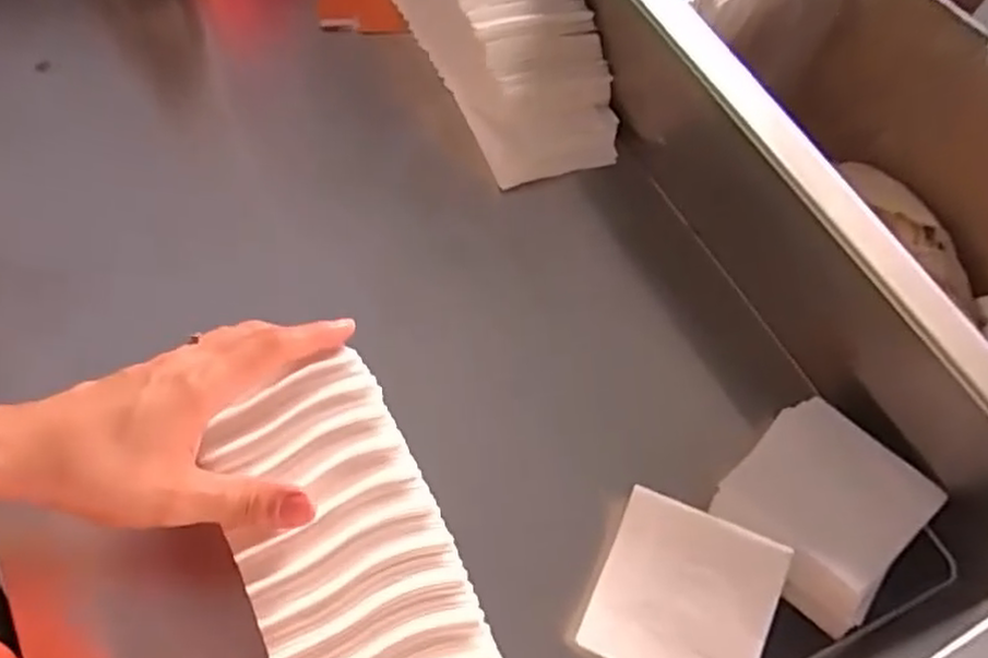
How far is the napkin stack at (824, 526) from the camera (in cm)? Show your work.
Opposite edges: (730, 471), (879, 591)
Physical size ≈ 11.0 cm
Size in the image = √((879 - 730)² + (591 - 471)²) = 191 px
Focal length ≈ 770 px
Depth = focal length · physical size / size in the image = 770 · 11.0 / 191 = 44.3 cm
